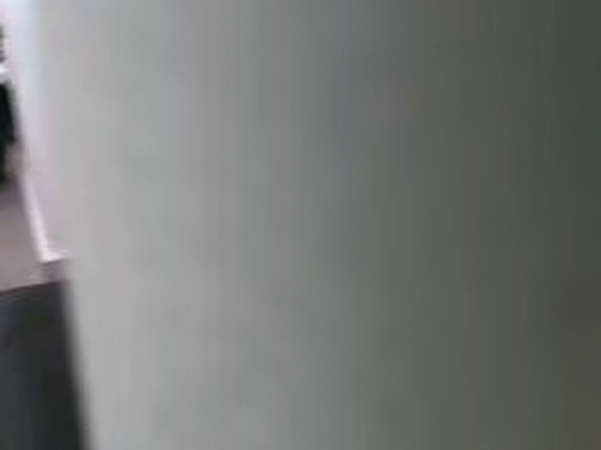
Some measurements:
The point at (549,32) has a depth from the camera of 11.2 cm.
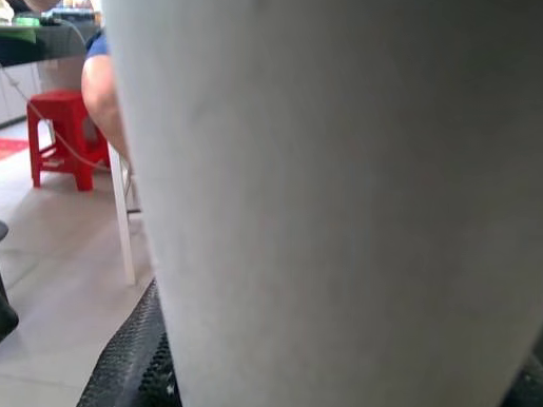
The point at (248,190) has a depth from the camera of 4.7 cm.
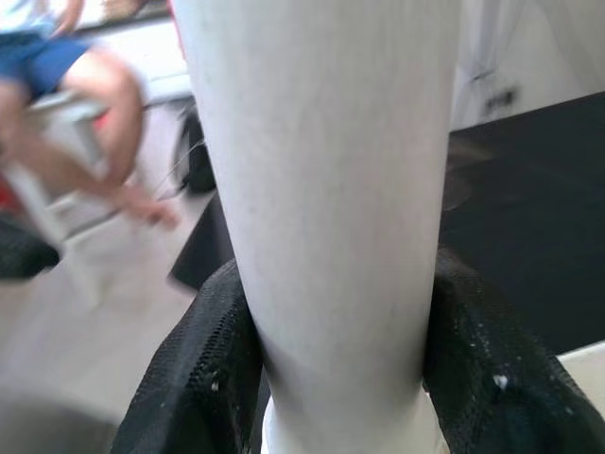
The point at (358,439) has a depth from the camera of 8.0 cm.
